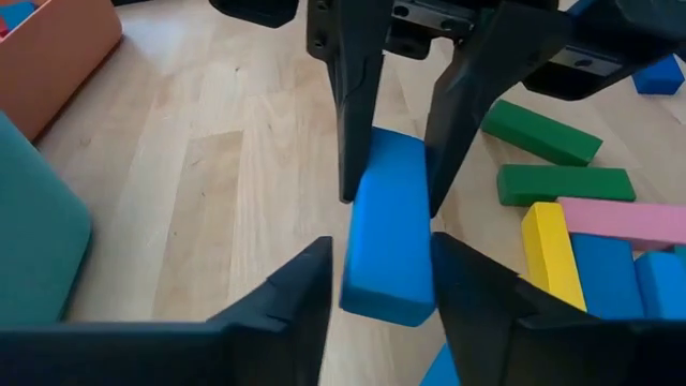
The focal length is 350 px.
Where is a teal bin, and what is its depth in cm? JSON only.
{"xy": [44, 212], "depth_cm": 20.1}
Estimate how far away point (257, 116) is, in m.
0.30
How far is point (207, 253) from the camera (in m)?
0.23
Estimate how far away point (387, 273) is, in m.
0.09
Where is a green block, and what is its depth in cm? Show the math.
Position in the image: (551, 139)
Opposite edges: (533, 153), (548, 118)
Span in the image = √((548 − 533)² + (153 − 118)²) = 38 px
Actual span ≈ 2.8 cm
Distance = focal length × actual span ÷ span in the image = 350 × 2.8 ÷ 38 = 25.8 cm
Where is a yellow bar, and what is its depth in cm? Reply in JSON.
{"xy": [553, 275], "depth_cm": 17.1}
